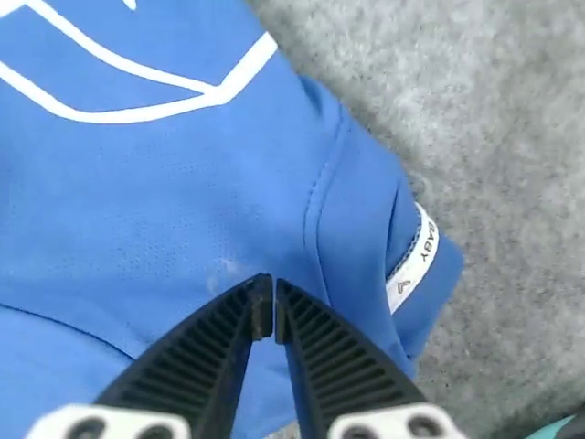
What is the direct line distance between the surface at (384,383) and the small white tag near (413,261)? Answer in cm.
roughly 5.7 cm
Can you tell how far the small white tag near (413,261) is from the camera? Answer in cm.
roughly 13.6 cm
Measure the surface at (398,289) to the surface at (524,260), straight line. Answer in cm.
roughly 5.9 cm
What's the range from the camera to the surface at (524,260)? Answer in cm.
roughly 16.1 cm
